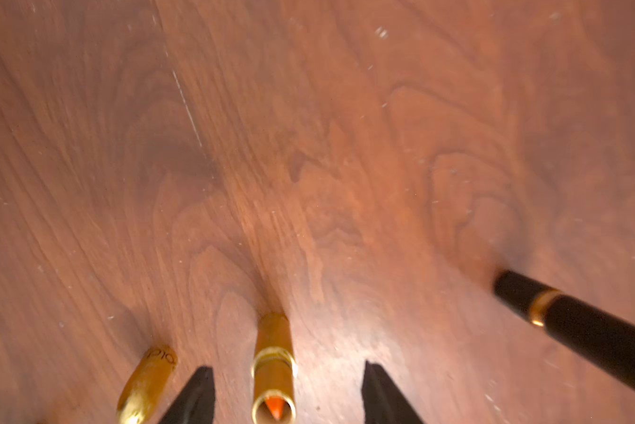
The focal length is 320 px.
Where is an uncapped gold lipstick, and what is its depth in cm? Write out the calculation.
Location: (273, 376)
Edge pixels: (251, 372), (294, 372)
Span in the image = 294 - 251 = 43 px
Physical span: about 1.8 cm
Distance = focal length * physical span / span in the image = 320 * 1.8 / 43 = 13.4 cm
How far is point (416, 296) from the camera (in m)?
0.18
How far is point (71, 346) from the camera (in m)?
0.17
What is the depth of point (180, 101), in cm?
16.2
